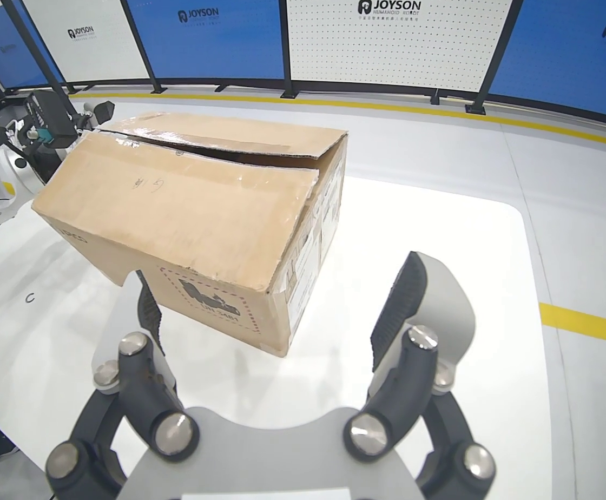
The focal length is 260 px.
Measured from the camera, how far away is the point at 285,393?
0.299 meters

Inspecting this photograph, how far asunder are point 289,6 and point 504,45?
148.9 centimetres

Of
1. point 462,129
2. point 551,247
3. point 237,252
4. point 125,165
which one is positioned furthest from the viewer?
point 462,129

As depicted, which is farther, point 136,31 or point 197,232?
point 136,31

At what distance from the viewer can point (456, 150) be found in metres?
1.658

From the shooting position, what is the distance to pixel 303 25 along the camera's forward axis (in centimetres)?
182.4

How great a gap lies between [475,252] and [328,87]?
2.181 m

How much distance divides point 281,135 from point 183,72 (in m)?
2.784

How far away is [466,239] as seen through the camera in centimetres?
41.5

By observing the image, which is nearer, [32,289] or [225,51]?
[32,289]

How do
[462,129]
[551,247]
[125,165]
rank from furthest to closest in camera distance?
[462,129]
[551,247]
[125,165]

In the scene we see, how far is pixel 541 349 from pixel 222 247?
390 millimetres

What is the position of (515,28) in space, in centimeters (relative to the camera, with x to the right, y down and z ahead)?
(136.9, -141.3, 155.1)

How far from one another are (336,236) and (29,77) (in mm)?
4197

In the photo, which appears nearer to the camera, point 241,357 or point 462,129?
point 241,357

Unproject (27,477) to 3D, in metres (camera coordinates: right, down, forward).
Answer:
(-0.849, 0.708, 0.686)

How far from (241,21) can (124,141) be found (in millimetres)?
2312

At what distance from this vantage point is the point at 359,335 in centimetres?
33.5

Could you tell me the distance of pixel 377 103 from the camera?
2052mm

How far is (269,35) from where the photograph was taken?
192.5cm

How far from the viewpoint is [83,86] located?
2.712 m

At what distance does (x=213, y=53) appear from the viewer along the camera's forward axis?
2.123 meters

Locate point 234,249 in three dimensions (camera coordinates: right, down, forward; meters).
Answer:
(-0.055, 0.001, 0.209)
